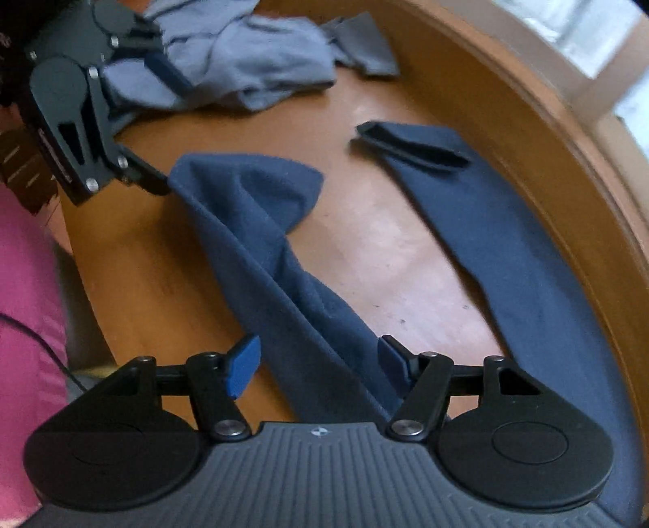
Input: Need depth of point column 441, row 100 from the camera.
Output: 304mm.
Input: Tell me how far into the scene point column 457, row 287 sits, measured from the camera.
Output: 232mm.
Input: Ranking point column 222, row 187 and point column 347, row 24 by distance from the camera, which comes out farther?
Output: Point column 347, row 24.
Input: Estimate the distance that separates point column 186, row 51 and point column 441, row 100.
Output: 300mm.
